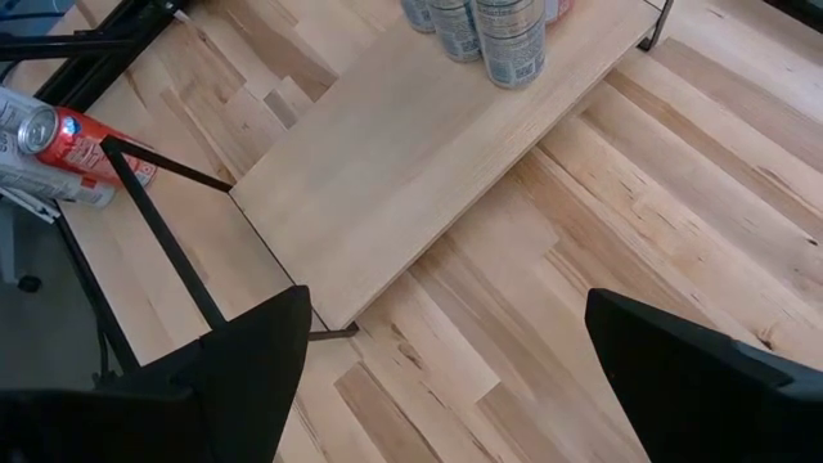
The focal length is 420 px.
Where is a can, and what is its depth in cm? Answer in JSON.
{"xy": [509, 19], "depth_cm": 28.7}
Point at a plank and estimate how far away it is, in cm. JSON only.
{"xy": [413, 135], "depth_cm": 39.6}
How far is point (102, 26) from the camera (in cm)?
59.1
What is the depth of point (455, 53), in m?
0.38
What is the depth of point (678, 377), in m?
0.07
